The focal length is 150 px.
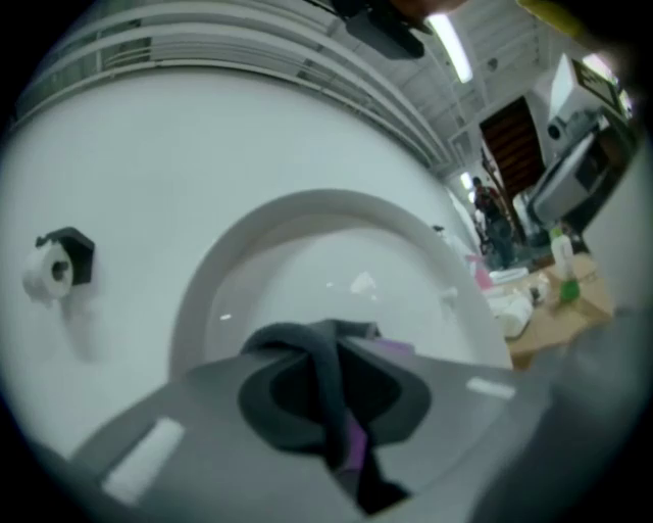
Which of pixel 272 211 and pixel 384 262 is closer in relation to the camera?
pixel 272 211

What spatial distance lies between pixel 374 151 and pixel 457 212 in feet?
9.028

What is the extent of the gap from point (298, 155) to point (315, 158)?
89 millimetres

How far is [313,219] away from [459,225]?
124.95 inches

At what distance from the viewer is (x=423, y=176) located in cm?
175.1

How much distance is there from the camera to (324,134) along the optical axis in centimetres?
75.2

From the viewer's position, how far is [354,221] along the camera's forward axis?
17.7 cm

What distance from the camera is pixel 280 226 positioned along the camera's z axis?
4.94 inches

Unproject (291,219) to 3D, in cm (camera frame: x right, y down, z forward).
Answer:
(-3.2, -3.8, 13.2)

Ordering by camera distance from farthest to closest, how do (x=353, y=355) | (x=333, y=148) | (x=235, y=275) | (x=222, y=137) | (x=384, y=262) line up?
(x=333, y=148) → (x=222, y=137) → (x=384, y=262) → (x=235, y=275) → (x=353, y=355)

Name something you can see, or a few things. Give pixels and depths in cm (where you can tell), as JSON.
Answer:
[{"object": "toilet-roll holder", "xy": [84, 257]}, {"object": "cloth", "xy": [337, 410]}, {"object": "lid", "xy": [337, 267], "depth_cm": 14.5}]

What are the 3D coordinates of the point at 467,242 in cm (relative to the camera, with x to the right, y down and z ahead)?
(255.0, -35.1, 221.6)

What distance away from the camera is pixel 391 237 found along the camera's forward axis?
0.639 ft

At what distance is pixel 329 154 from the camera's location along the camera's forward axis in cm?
68.3

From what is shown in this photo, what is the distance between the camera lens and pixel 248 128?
477 mm

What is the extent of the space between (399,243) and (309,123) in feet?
3.195

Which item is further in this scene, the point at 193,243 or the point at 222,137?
the point at 222,137

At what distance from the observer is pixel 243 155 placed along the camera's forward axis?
0.426m
